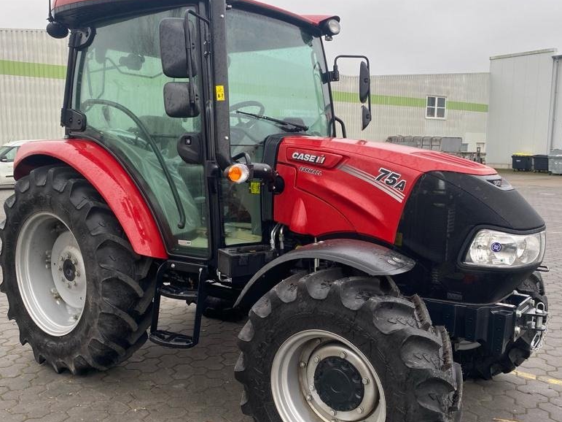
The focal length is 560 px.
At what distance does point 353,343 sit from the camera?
99.3 inches

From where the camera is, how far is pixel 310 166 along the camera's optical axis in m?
3.14

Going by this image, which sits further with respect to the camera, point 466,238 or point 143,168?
point 143,168

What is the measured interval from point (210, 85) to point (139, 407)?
6.57ft

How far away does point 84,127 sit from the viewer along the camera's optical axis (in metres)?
4.10

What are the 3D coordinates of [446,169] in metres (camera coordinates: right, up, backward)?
(0.83, 0.21, -2.83)

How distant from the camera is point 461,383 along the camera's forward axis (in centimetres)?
248

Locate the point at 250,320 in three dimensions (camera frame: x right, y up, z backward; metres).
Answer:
(-0.15, -0.55, -2.79)

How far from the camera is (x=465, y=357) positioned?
3.66 meters

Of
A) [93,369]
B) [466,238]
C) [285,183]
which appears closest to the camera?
[466,238]

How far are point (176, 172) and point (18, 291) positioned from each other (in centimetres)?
164

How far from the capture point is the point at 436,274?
9.25 ft

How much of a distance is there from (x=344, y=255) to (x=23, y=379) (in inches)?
102

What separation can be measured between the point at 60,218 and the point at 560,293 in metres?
5.38

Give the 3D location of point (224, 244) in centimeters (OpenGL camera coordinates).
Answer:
(-34, -21, -341)

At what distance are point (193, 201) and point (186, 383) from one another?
1273mm

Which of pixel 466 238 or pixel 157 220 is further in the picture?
pixel 157 220

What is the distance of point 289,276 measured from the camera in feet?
10.2

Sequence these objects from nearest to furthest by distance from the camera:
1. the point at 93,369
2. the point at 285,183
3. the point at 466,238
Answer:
1. the point at 466,238
2. the point at 285,183
3. the point at 93,369

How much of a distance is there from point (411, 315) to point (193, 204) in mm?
1610

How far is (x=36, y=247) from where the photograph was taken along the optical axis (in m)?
4.26

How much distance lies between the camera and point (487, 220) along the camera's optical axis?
8.93 ft

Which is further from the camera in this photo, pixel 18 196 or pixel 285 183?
pixel 18 196
